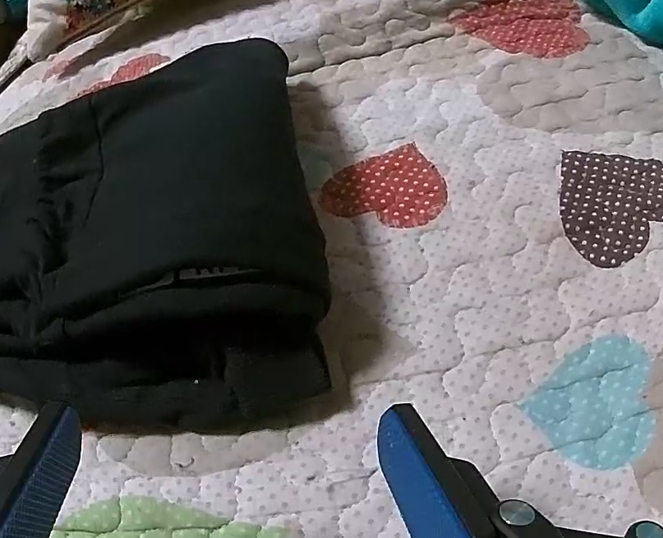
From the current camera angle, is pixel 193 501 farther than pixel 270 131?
No

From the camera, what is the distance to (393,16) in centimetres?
31.3

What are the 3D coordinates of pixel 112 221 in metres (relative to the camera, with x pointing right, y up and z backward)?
(-0.089, 0.020, -0.192)

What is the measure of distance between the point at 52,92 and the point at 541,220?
41.0 centimetres

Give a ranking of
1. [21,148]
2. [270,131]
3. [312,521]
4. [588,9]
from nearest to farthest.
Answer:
[312,521] → [270,131] → [21,148] → [588,9]

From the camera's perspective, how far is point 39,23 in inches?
14.44

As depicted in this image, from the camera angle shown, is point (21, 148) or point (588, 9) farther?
point (588, 9)

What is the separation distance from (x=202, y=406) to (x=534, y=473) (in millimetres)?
125

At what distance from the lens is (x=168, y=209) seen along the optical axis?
0.608ft

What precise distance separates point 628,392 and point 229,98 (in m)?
0.21

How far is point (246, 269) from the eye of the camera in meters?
0.17

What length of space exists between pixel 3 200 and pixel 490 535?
24.9 centimetres

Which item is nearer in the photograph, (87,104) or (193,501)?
(193,501)

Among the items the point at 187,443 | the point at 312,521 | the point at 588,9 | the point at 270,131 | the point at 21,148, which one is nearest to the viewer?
the point at 312,521

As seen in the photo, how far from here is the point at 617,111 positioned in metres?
0.25

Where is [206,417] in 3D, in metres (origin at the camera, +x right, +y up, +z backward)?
(-0.046, -0.056, -0.180)

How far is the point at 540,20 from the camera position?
305 millimetres

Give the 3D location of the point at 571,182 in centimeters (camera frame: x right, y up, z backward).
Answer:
(12.1, 4.2, -22.8)

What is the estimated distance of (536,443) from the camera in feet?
0.53

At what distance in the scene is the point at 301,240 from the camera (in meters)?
0.18

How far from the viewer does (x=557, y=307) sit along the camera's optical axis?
19.3cm

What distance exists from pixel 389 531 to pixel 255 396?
0.222ft
